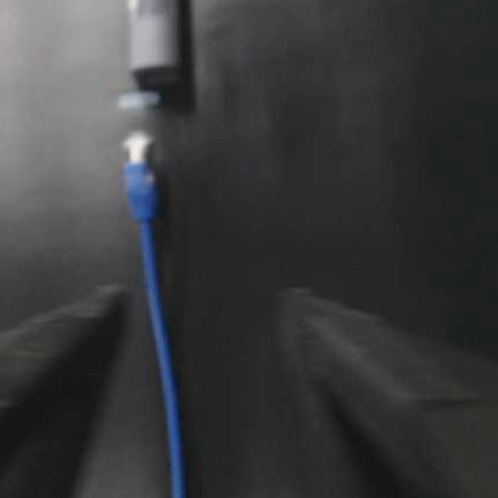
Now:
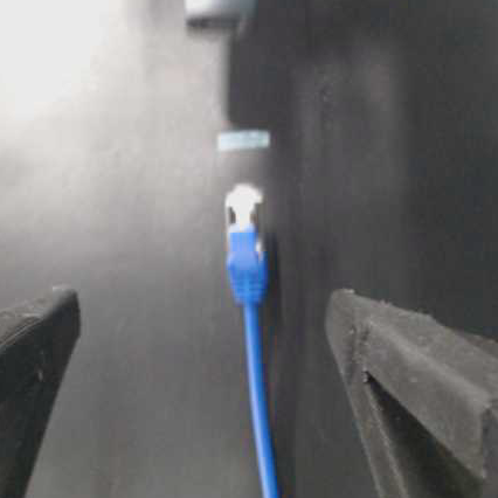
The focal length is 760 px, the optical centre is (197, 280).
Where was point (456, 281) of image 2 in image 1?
[298, 198]
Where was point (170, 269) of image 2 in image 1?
[84, 199]
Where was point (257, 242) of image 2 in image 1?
[149, 174]
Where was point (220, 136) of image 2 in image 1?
[119, 96]
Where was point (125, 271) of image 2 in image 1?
[50, 202]
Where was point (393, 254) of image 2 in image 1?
[251, 180]
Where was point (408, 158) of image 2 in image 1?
[262, 107]
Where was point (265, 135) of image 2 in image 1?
[156, 95]
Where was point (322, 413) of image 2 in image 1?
[201, 299]
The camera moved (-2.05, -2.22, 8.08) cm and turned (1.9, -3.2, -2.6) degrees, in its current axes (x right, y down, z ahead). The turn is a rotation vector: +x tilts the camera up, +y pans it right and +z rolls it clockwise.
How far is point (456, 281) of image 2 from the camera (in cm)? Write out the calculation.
Same point in image 1: (298, 198)
Lens distortion: small
Corrected for the turn = (298, 198) rotated by (-1.9, 3.2, 2.6) degrees = (344, 228)
Parallax in x = 344 - 456 = -112 px
Pixels from centre = 344 - 197 = 147 px
Depth = (focal length × move right - pixels from centre × move ahead) / parallax = (760 × (-2.05) - 147 × 8.08) / (-112) = (-1558 - 1187.76) / (-112) = -2745.76 / (-112) = 24.5 cm
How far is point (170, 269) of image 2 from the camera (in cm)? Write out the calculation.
Same point in image 1: (84, 199)
Lens distortion: small
Corrected for the turn = (84, 199) rotated by (-1.9, 3.2, 2.6) degrees = (131, 221)
Parallax in y = 221 - 269 = -48 px
Pixels from centre = 221 - 280 = -59 px
Depth = (focal length × move down - pixels from centre × move ahead) / parallax = (760 × (-2.22) - (-59) × 8.08) / (-48) = (-1687.2 - (-476.72)) / (-48) = -1210.48 / (-48) = 25.2 cm
